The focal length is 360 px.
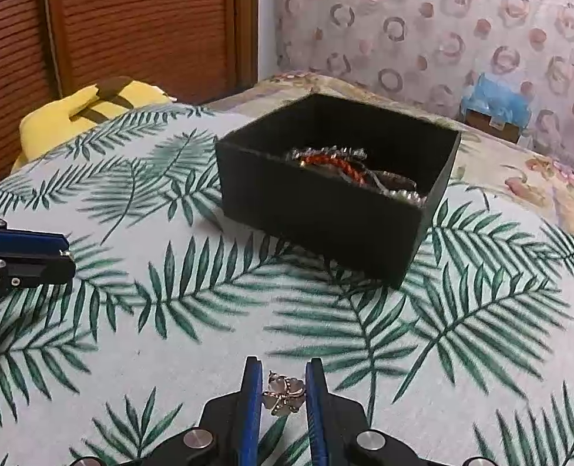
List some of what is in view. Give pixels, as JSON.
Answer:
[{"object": "red beaded strand", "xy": [332, 161]}]

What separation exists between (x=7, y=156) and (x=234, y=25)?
0.945m

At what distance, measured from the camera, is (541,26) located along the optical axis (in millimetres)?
1306

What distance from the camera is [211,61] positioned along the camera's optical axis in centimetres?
122.4

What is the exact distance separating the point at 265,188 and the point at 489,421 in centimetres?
17.4

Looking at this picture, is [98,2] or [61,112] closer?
[61,112]

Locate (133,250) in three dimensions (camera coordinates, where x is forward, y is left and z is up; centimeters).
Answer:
(22.2, 10.0, -1.0)

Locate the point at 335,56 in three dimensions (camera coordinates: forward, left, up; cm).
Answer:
(203.1, -29.6, 109.5)

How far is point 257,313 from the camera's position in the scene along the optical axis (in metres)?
0.184

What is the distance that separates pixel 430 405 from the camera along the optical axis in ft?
0.464

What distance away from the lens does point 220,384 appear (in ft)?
0.496

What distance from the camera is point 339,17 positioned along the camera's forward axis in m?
1.873

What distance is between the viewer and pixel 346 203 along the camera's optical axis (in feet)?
0.606

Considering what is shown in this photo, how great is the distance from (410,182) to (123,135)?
0.309 metres

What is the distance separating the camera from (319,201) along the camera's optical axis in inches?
7.64

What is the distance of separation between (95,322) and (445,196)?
266mm

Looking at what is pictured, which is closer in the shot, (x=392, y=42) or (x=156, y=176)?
(x=156, y=176)

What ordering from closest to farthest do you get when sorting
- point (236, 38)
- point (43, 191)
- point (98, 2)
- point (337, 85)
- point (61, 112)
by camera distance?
point (43, 191)
point (61, 112)
point (98, 2)
point (236, 38)
point (337, 85)
